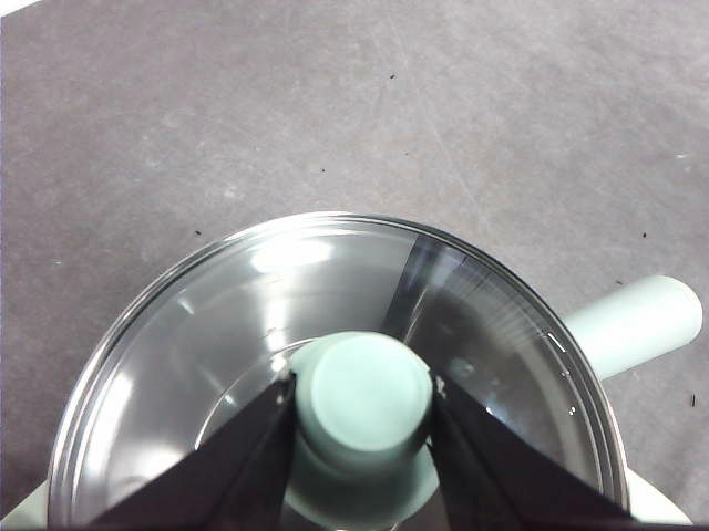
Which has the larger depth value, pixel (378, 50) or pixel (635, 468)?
pixel (378, 50)
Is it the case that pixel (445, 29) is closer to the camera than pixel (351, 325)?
No
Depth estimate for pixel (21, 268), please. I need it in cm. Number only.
31.8
